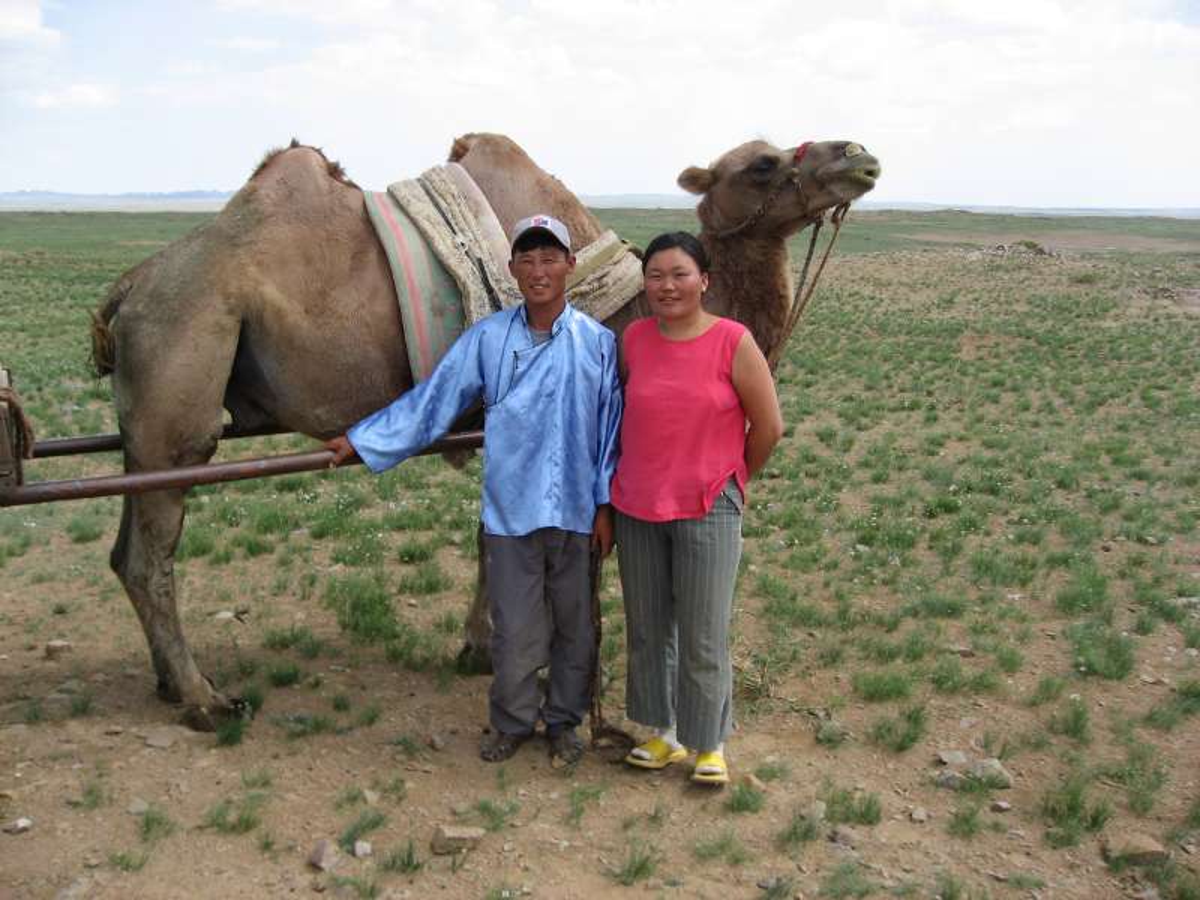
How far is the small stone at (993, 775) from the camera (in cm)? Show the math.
Opposite edges: (970, 775), (1011, 775)
Real size: about 18.2 cm
Apparent size = 1011 - 970 = 41 px
Focal length: about 1010 px
Distance = focal length * real size / apparent size = 1010 * 18.2 / 41 = 448.3 cm
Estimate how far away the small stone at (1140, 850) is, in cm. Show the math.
Opposite edges: (1101, 852), (1169, 852)
Real size: about 26.3 cm
Apparent size = 1169 - 1101 = 68 px
Distance = focal length * real size / apparent size = 1010 * 26.3 / 68 = 390.6 cm
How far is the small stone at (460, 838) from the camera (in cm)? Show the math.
Opposite edges: (431, 838), (483, 838)
Real size: about 19.9 cm
Apparent size = 483 - 431 = 52 px
Distance = focal length * real size / apparent size = 1010 * 19.9 / 52 = 386.5 cm
